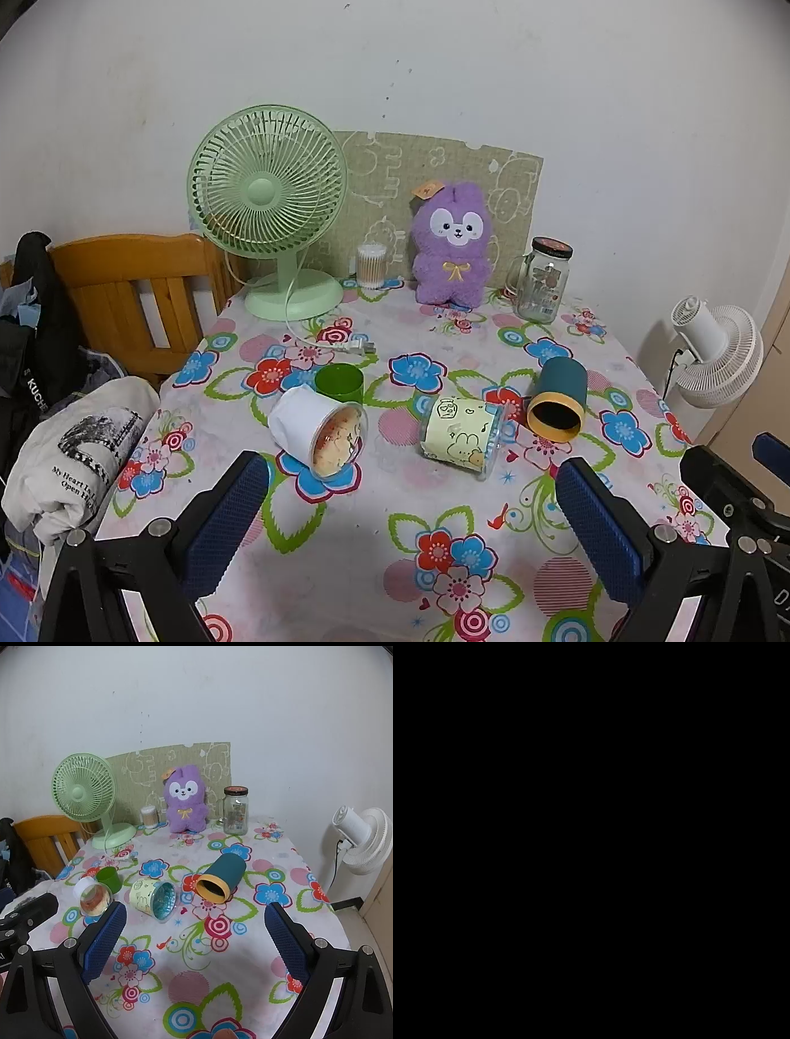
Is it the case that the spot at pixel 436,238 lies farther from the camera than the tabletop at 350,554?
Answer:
Yes
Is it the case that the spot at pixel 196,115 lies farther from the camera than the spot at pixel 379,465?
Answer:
Yes
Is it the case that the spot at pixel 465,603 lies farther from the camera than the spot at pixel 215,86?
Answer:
No
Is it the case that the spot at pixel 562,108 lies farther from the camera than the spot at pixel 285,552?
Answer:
Yes
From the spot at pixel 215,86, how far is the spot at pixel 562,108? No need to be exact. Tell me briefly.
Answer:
Just about 65 cm.
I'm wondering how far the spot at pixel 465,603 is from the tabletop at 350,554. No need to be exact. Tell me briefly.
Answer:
Roughly 10 cm in a straight line.
